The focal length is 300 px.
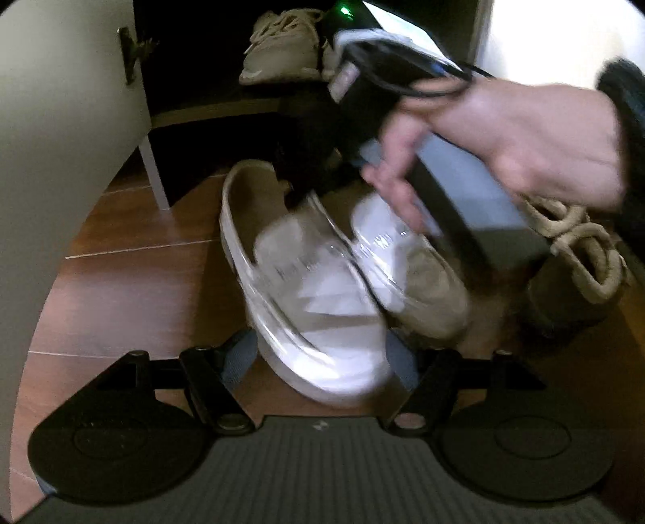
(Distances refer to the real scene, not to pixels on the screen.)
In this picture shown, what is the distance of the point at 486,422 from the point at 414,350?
5.0 centimetres

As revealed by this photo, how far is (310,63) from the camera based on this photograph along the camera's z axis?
1.022 feet

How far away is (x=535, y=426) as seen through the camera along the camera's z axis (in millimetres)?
48

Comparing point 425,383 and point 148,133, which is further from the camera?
point 148,133

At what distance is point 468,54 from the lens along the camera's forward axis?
28.6cm

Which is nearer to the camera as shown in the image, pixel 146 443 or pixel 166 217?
pixel 146 443

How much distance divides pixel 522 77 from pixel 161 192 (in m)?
0.53

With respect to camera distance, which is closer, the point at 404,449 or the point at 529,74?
the point at 404,449

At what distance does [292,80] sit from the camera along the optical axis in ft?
1.02

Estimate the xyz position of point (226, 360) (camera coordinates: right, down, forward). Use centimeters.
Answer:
(-3.6, 3.7, 10.5)

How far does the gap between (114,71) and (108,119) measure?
50mm

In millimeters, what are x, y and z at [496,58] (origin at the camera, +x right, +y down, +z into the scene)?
(234, -278, 287)

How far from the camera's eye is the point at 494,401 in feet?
0.20

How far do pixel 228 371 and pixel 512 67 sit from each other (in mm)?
473

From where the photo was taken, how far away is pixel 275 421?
6.1 centimetres

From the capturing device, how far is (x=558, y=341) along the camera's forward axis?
9.98 inches

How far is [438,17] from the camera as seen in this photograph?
0.30 m
